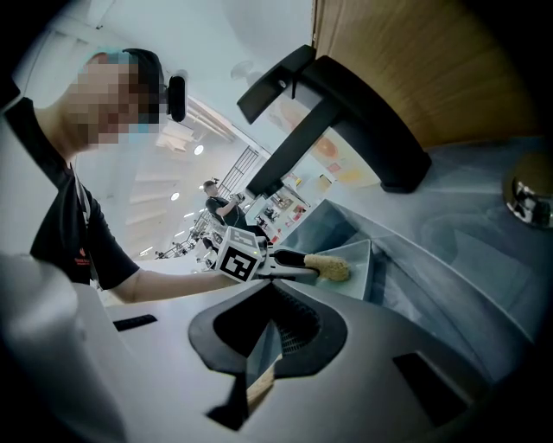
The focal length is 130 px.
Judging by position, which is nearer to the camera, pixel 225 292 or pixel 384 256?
pixel 225 292

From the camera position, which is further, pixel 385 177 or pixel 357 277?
pixel 357 277

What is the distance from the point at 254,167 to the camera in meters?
6.309

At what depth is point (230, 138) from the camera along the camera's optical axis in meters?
5.614

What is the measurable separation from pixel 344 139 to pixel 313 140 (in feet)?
0.186

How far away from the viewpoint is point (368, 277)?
0.573 feet

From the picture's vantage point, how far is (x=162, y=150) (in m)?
3.570

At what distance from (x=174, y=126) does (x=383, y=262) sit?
238.83 inches

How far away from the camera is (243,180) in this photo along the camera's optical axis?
6491mm

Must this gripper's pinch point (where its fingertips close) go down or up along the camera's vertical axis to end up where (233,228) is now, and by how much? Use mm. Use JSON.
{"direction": "up", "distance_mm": 29}

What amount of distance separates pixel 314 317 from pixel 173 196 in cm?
715.0

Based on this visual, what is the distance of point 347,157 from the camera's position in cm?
14.9

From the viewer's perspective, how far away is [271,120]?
0.209 meters

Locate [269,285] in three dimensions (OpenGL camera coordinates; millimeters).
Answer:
(-5, -55, -98)

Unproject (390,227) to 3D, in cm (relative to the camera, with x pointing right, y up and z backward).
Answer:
(10.1, -0.9, -9.1)

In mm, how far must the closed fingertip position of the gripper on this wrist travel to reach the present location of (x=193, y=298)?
59

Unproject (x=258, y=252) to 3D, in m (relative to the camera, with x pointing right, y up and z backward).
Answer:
(-0.027, -0.060, -0.215)

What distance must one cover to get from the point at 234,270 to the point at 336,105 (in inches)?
9.92

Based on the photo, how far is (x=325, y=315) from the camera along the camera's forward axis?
5.7 cm

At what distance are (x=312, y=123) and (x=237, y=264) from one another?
8.40 inches

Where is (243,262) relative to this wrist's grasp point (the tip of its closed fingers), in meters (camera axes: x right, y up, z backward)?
(-0.045, -0.022, -0.097)

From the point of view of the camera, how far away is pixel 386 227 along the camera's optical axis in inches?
3.77

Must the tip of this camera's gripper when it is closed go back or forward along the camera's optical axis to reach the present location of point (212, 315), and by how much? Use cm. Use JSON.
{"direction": "back", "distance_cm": 5.2}

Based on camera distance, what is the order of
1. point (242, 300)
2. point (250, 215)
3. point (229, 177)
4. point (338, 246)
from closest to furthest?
point (242, 300), point (338, 246), point (250, 215), point (229, 177)

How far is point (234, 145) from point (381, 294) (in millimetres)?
7146

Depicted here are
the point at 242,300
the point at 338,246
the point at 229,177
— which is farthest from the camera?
the point at 229,177

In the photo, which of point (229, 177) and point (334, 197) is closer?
point (334, 197)
